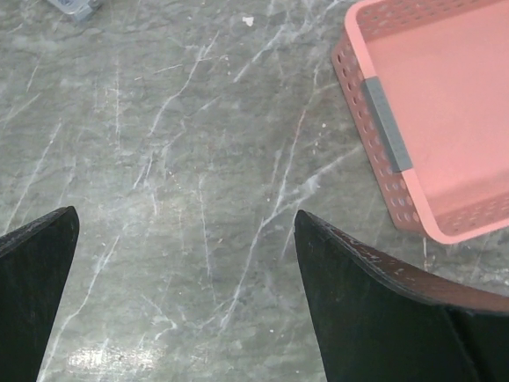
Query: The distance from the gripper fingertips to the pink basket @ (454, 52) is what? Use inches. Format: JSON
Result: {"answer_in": 15.4}
